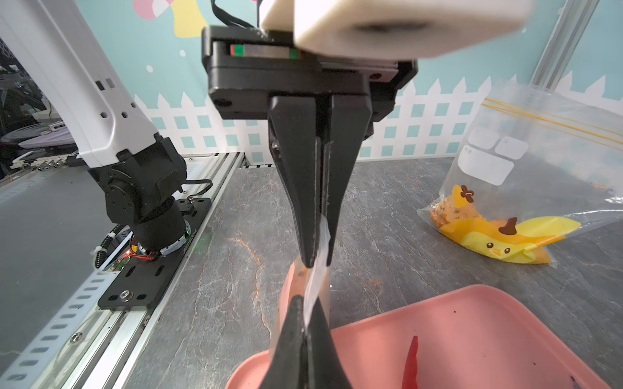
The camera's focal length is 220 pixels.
> Which would the camera see as farther away: the spot at (563, 368) or the yellow duck wrapper at (505, 236)? Reply in plain English.
The farther one is the yellow duck wrapper at (505, 236).
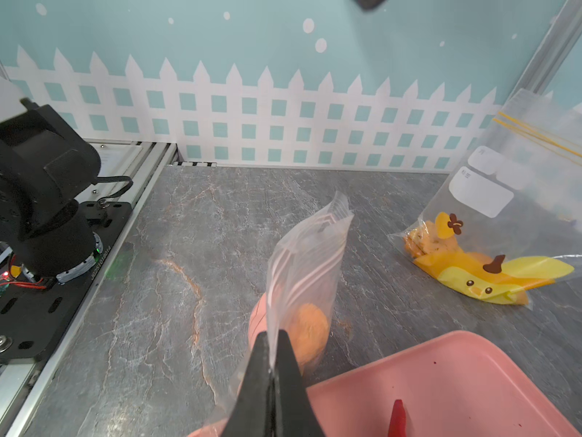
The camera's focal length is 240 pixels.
> Which would the camera see as farther away: the spot at (425, 91) or the resealable bag at (519, 181)? Reply in plain English.
The farther one is the spot at (425, 91).
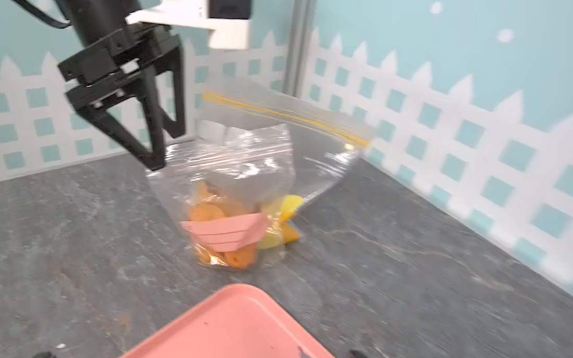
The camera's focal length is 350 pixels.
> Which would the camera see as farther away: the spot at (283, 109) or the spot at (362, 231)? Reply in plain English.
The farther one is the spot at (362, 231).
